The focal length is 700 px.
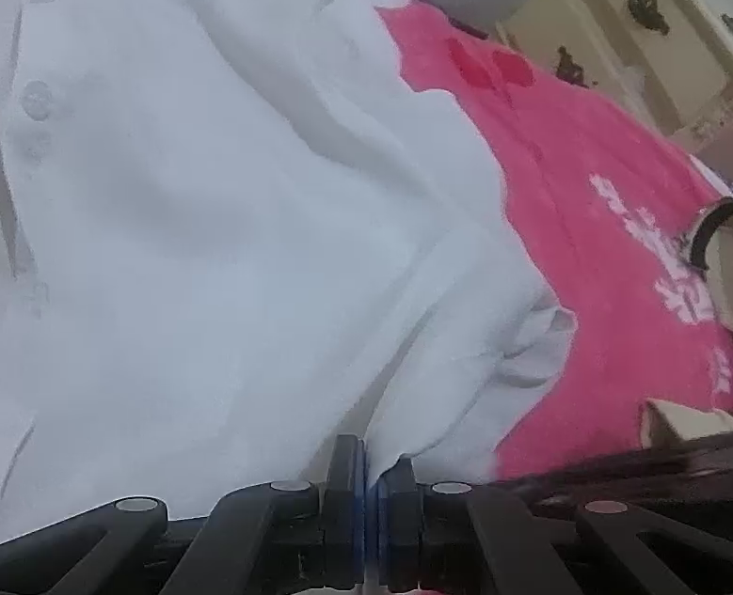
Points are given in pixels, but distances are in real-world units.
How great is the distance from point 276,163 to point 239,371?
88 millimetres

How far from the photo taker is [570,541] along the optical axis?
0.092 meters

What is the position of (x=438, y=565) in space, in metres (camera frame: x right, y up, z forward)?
(0.011, -0.041, 0.101)

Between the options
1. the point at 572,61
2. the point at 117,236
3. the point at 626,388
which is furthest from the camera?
the point at 572,61

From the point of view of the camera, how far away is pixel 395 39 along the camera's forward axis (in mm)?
406

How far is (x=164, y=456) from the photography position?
0.193 metres

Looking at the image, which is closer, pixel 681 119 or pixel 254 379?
pixel 254 379

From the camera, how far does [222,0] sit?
293mm

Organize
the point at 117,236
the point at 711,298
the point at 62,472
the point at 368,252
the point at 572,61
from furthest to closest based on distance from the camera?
the point at 572,61 → the point at 711,298 → the point at 368,252 → the point at 117,236 → the point at 62,472

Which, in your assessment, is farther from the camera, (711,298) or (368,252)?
(711,298)

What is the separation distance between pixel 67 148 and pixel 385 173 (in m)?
0.124

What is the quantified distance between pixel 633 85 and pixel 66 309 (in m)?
1.021

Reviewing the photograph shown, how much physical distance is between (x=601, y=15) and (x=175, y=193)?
1.070m

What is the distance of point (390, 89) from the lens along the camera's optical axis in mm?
316

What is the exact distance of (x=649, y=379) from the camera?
36.5 cm

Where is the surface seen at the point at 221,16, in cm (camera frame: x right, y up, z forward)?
(-6.4, 12.3, 28.9)

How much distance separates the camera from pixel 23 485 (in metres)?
0.166

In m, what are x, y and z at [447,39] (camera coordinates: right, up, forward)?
(0.053, 0.172, 0.445)

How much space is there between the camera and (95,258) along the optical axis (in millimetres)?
208

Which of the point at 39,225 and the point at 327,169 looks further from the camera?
the point at 327,169

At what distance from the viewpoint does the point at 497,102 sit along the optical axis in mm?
436

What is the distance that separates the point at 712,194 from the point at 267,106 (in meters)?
0.460

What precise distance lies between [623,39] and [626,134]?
24.56 inches
